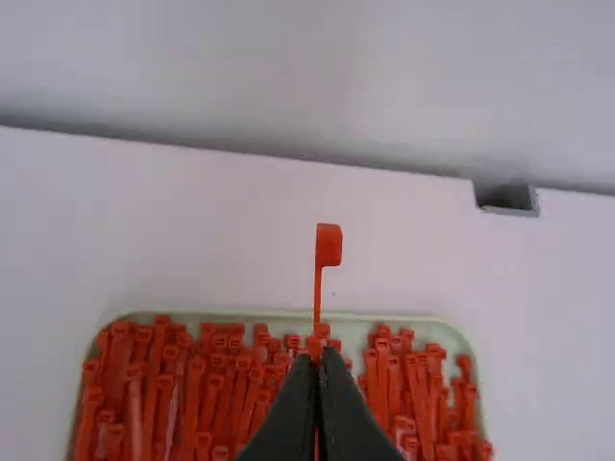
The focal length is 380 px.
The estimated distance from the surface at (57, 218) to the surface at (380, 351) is 24.0 centimetres.
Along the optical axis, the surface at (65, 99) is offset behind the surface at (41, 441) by 6.2 centimetres.
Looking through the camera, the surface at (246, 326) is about 25.3 centimetres away.
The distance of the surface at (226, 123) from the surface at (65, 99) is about 11.5 centimetres.
